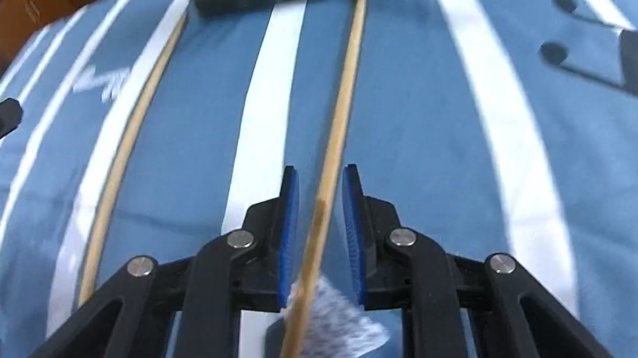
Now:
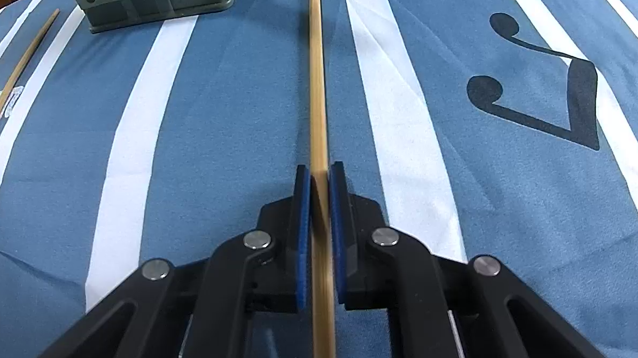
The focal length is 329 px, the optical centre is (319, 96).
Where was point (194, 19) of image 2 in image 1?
[303, 3]
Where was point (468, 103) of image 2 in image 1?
[542, 63]
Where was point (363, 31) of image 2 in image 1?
[452, 10]
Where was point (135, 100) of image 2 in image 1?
[261, 70]
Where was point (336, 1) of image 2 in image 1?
out of view
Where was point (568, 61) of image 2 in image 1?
[619, 31]
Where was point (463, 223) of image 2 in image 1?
[547, 152]
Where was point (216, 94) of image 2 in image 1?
[338, 62]
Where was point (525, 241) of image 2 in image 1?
[595, 167]
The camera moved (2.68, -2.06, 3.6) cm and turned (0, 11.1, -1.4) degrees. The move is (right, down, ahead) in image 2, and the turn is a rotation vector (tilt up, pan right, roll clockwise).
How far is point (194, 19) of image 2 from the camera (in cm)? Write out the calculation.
Match in image 1: (303, 3)
Lens distortion: too large to triangulate
Depth ≈ 21.5 cm
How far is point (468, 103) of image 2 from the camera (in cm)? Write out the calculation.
Match in image 1: (542, 63)
Lens distortion: too large to triangulate
Depth ≈ 15.1 cm
